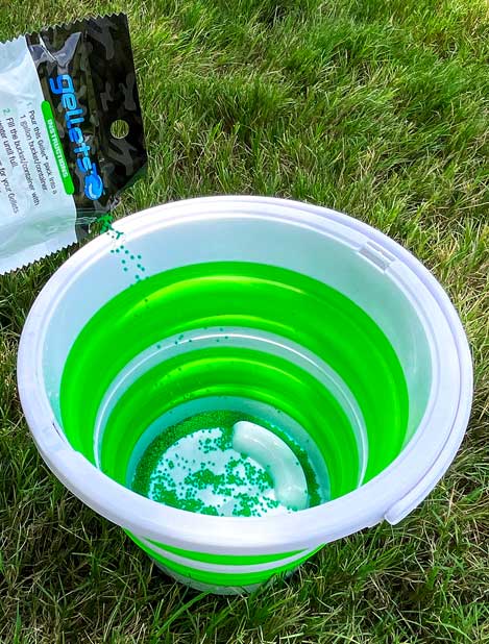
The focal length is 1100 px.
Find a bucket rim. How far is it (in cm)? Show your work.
Pixel: (280, 527)
Edge pixels: (18, 384), (465, 427)
Size in pixels = sqrt((465 - 18)^2 + (427 - 384)^2) = 449 px
True size: about 20.5 cm
Distance = focal length * true size / size in pixels = 1100 * 20.5 / 449 = 50.2 cm
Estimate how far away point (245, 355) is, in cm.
70.9
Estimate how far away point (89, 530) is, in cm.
60.8
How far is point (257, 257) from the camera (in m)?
0.637
